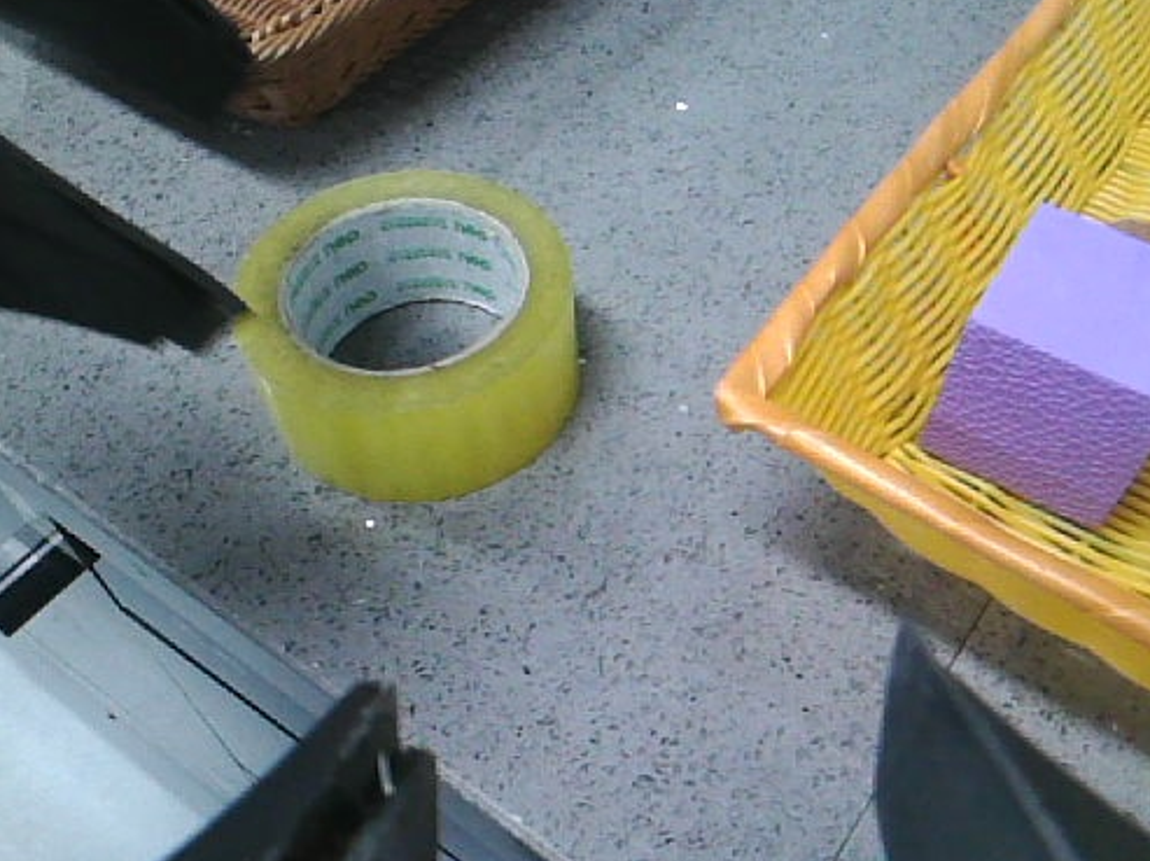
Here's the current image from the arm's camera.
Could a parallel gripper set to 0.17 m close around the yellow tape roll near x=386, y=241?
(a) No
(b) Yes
b
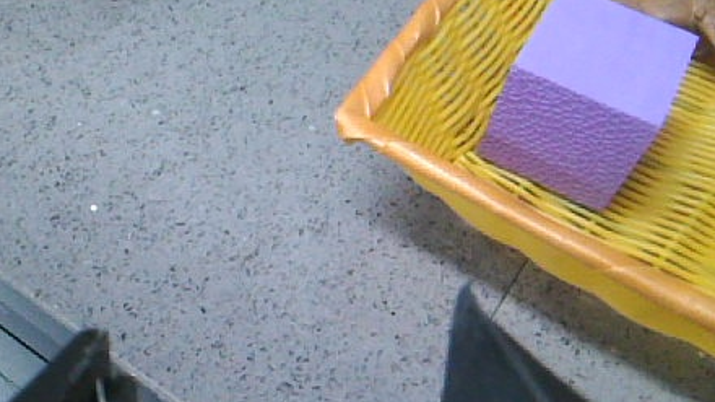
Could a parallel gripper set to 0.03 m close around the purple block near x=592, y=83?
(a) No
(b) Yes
a
